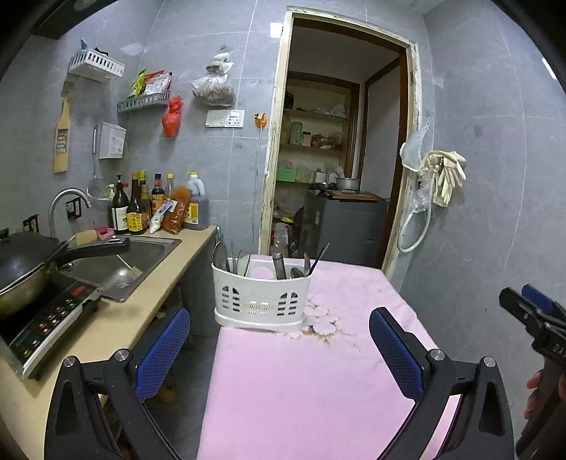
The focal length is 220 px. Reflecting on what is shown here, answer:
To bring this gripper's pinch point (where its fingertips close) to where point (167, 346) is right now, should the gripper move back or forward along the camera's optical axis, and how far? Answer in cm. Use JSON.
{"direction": "back", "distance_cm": 5.0}

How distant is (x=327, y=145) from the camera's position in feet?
6.742

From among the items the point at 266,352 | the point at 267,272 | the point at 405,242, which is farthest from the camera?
the point at 405,242

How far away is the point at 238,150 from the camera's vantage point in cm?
87.7

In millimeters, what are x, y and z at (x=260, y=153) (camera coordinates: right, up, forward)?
(-82, 405, 890)

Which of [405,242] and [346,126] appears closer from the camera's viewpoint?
[405,242]

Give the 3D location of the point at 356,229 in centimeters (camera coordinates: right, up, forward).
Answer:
(51.8, 11.6, 141.0)

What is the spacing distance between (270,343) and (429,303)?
0.900m

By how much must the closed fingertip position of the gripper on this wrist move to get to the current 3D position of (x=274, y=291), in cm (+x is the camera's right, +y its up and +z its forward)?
(-0.9, -4.3, 24.3)

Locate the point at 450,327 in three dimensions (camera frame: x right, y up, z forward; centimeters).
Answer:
(74.4, -35.4, 68.4)

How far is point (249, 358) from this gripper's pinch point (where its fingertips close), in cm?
27.1

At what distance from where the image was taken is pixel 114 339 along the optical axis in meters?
0.292

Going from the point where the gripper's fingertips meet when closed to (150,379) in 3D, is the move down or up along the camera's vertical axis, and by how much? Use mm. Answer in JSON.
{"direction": "down", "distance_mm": 17}

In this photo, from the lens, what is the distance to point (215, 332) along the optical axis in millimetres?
1221

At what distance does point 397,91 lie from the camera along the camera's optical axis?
3.686ft

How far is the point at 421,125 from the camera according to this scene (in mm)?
819

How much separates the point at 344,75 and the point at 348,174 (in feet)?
3.641

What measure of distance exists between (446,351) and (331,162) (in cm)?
203.2

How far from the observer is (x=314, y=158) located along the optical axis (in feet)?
7.072

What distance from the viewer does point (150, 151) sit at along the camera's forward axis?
842mm

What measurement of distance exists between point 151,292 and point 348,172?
207.3 cm

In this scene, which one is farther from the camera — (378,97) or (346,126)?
(346,126)

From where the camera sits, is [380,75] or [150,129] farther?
[380,75]

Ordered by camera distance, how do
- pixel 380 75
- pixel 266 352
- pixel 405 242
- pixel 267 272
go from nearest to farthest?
pixel 266 352
pixel 267 272
pixel 405 242
pixel 380 75

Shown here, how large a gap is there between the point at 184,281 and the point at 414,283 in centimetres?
124.6

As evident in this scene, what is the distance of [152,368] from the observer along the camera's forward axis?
0.065 m

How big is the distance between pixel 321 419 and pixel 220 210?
2.969 ft
